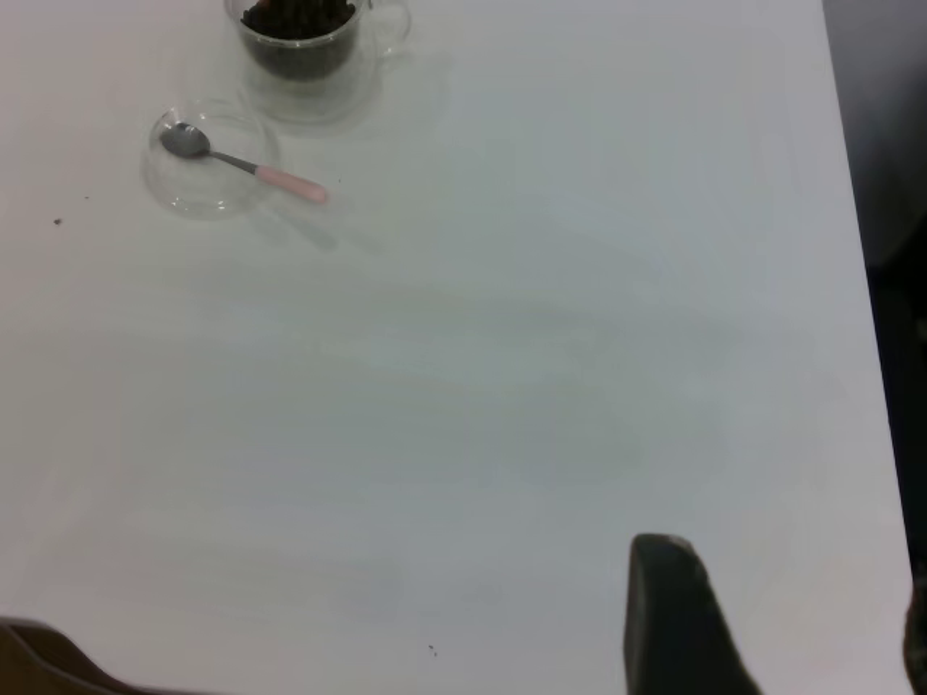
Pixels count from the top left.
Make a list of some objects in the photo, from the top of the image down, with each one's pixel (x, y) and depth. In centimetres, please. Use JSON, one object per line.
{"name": "clear glass cup", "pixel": [322, 78], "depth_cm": 58.8}
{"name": "spoon with pink handle", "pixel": [180, 139], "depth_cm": 57.8}
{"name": "small clear glass bowl", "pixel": [200, 187], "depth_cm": 56.7}

